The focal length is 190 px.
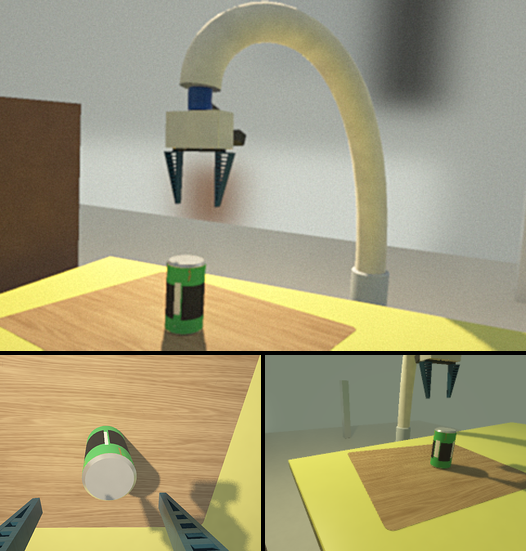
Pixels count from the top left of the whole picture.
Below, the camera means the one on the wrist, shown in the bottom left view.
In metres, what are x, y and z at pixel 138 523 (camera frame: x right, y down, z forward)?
(0.017, 0.154, 0.423)

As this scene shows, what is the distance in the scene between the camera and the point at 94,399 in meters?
0.303

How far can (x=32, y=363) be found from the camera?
0.269m

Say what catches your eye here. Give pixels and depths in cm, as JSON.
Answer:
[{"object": "can", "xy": [108, 465], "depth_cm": 21.7}]

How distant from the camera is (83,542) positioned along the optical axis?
42.3 cm

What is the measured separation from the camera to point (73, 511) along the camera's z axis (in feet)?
1.263

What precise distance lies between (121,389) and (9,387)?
17.0cm

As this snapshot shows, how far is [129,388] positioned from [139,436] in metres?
0.083

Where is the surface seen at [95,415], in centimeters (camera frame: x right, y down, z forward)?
(-5.8, -6.2, 31.3)

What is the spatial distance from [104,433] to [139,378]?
103 millimetres

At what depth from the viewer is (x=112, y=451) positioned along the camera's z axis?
222 millimetres

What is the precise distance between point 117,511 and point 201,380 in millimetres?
290

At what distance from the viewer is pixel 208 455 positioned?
37.8 cm

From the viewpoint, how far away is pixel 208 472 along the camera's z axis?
395 millimetres

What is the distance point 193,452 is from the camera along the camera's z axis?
1.214 feet
